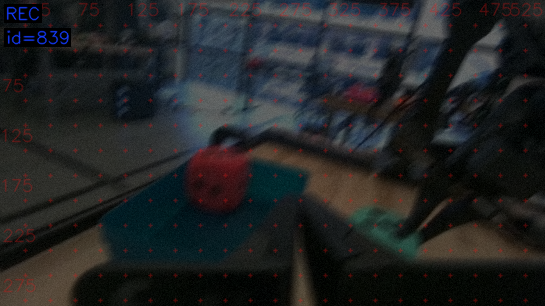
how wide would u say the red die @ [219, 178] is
0.096 m
